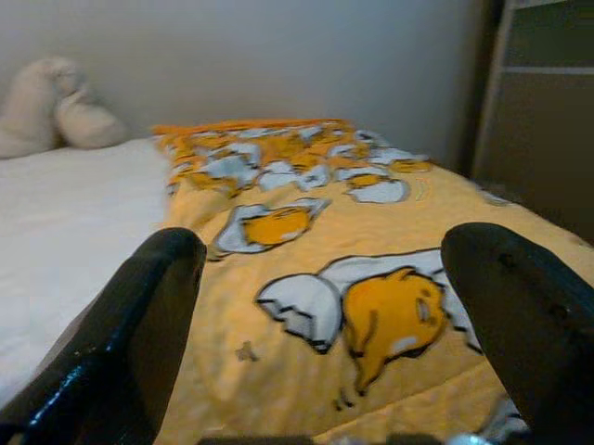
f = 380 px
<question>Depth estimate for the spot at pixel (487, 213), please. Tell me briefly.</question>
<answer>Along the camera's viewing axis, the spot at pixel (487, 213) is 664 mm out.</answer>
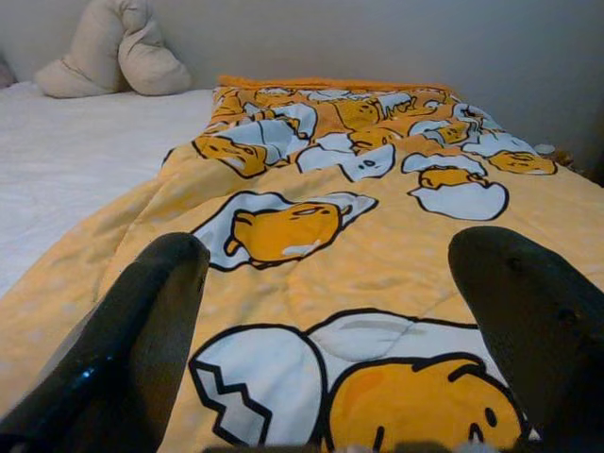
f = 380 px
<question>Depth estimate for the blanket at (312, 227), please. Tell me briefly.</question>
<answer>Along the camera's viewing axis, the blanket at (312, 227) is 451 mm out.</answer>
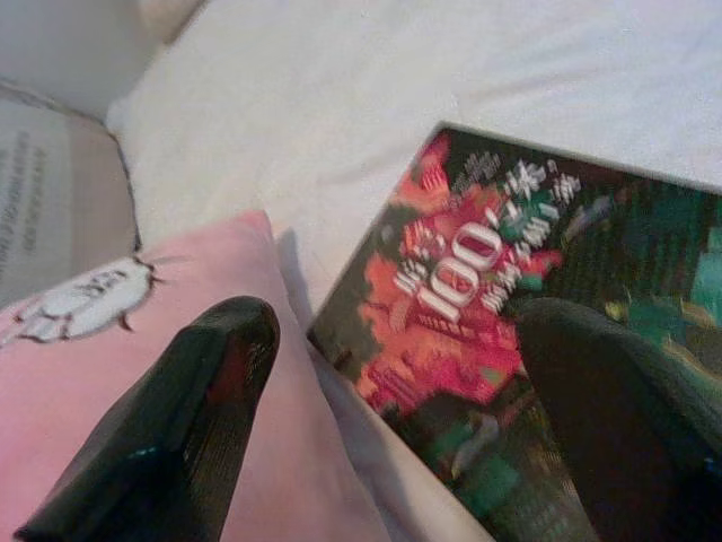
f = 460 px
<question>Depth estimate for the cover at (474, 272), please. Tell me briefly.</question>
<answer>Along the camera's viewing axis, the cover at (474, 272) is 193 mm out.</answer>
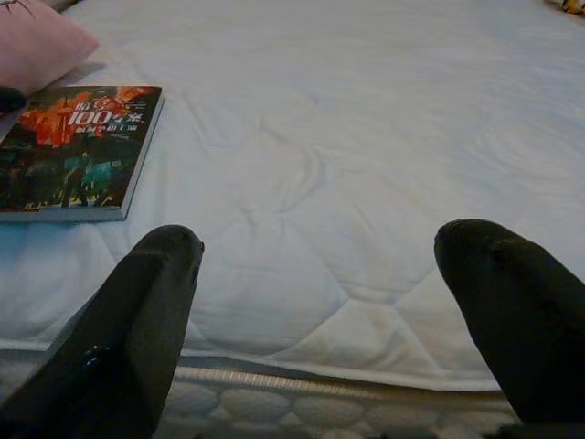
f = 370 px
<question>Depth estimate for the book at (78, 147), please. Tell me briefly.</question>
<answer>Along the camera's viewing axis, the book at (78, 147) is 360 mm out.</answer>
